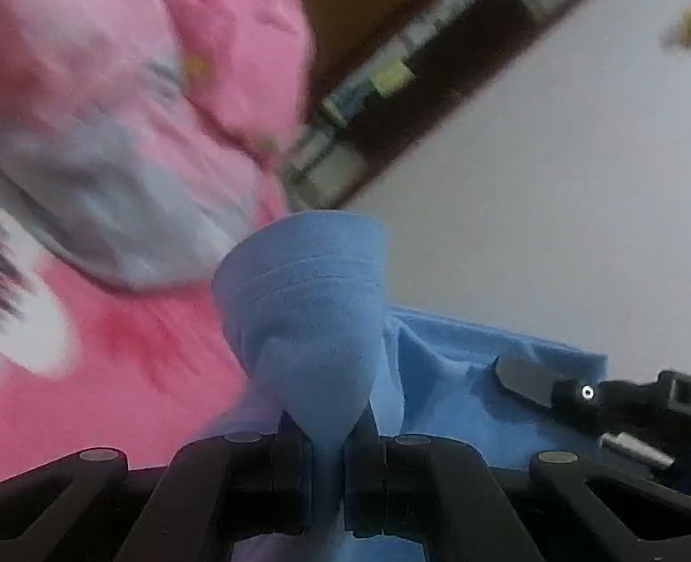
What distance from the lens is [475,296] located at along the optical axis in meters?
1.721

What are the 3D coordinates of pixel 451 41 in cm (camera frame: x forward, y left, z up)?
(291.9, -50.1, 111.3)

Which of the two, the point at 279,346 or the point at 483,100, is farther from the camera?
the point at 483,100

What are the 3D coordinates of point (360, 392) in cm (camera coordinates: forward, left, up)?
(12.4, -0.3, -2.1)

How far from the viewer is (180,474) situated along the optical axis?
91 millimetres

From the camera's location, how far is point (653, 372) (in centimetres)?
133.9

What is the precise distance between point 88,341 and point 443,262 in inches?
54.93

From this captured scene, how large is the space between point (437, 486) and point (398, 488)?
0.47 inches

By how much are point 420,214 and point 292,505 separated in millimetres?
1888

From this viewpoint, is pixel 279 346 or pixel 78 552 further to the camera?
pixel 279 346

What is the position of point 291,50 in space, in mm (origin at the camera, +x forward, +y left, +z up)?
(1025, 87, 372)

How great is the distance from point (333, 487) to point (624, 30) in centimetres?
200.9

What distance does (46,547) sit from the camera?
2.68 inches

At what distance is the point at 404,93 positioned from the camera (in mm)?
3006

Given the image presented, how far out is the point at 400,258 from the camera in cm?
193.4

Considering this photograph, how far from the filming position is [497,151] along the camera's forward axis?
1880 mm

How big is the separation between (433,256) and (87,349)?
1.424 m

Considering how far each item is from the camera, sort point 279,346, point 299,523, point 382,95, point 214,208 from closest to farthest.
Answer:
point 299,523
point 279,346
point 214,208
point 382,95

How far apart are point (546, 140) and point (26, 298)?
5.197 feet

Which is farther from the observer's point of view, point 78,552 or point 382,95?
point 382,95

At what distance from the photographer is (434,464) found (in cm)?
9.8

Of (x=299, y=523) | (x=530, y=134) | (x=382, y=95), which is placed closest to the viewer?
(x=299, y=523)

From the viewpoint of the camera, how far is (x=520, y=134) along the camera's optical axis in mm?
1851
